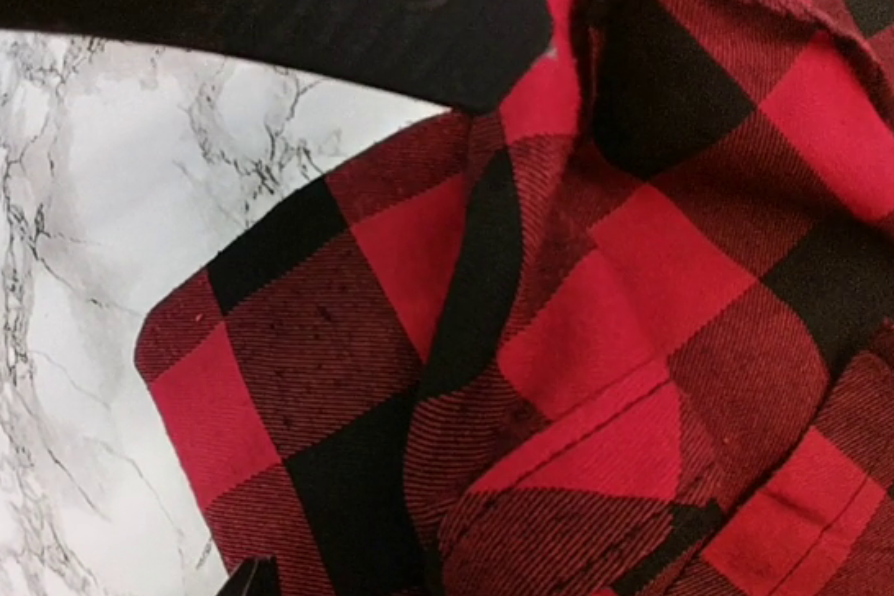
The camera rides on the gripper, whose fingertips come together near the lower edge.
TCP correction for the cloth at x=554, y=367 (mm; count right and up as positive): (29, 39)
forward gripper travel left to the cloth (mm): 13
